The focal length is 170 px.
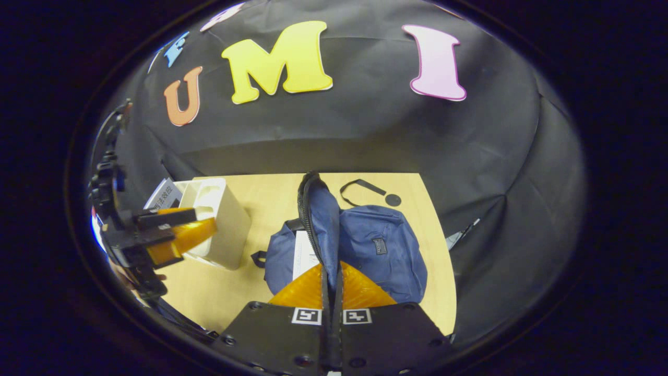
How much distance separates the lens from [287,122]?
0.49 m

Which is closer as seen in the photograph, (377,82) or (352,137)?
(377,82)

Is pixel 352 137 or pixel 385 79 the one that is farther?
pixel 352 137

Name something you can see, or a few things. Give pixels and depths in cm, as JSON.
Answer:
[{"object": "wooden table", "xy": [271, 195], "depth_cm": 63.3}]

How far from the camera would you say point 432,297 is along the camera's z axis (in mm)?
325

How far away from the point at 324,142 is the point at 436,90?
410mm

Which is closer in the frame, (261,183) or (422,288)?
(422,288)

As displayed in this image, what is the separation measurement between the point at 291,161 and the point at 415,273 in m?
0.59

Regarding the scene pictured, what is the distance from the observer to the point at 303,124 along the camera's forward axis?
1.622 ft

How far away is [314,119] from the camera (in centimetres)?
47.6

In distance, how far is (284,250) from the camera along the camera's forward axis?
0.44 metres

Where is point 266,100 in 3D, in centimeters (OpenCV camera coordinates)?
(-20.1, -37.9, 43.3)

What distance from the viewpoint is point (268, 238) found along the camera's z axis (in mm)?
502

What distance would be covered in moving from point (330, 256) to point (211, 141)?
762mm

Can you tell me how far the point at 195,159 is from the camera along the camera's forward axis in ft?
2.12

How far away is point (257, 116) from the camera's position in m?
0.48

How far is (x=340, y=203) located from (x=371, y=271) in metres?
0.28

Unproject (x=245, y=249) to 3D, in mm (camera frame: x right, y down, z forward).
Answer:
(-265, 161, 479)
